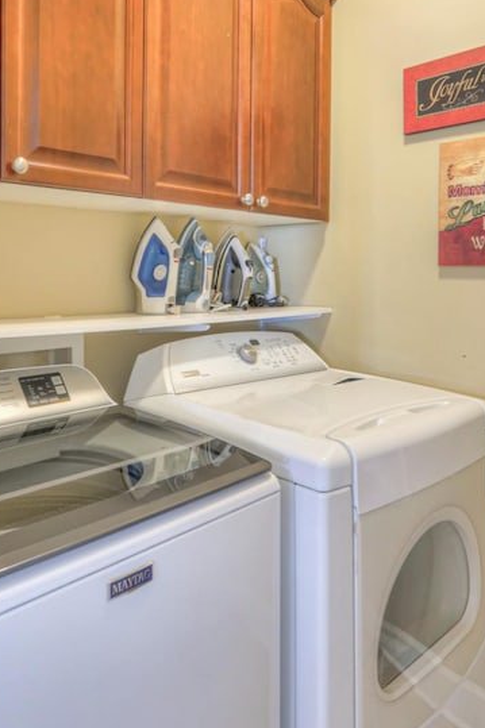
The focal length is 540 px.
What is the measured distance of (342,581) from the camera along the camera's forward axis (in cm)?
114

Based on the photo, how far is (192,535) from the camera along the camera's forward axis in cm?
96

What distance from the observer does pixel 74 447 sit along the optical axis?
1.23m

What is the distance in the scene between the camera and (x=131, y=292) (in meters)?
1.83

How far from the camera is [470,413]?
4.89 feet

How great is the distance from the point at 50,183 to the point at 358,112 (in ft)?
3.87

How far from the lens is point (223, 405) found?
1.46m

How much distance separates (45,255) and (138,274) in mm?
296

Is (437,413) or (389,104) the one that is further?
(389,104)

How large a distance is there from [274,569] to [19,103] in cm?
110

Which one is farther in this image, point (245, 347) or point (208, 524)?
point (245, 347)

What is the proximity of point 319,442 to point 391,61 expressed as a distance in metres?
1.35

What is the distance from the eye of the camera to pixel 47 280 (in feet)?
5.26

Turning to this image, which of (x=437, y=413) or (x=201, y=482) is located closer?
(x=201, y=482)

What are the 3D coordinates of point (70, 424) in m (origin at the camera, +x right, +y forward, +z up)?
(-0.43, 1.37, -0.14)

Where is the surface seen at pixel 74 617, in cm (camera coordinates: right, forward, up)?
(-24, 81, -34)

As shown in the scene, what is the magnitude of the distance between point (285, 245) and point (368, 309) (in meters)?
0.47

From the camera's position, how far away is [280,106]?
1.71 meters

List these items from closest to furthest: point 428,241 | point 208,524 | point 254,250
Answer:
point 208,524
point 428,241
point 254,250

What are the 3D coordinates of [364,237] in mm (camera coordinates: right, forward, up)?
(431, 1896, 463)

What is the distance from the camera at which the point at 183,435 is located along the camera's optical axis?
131cm

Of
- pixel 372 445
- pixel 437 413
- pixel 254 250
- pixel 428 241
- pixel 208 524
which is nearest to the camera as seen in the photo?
pixel 208 524

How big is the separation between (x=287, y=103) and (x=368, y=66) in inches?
13.2
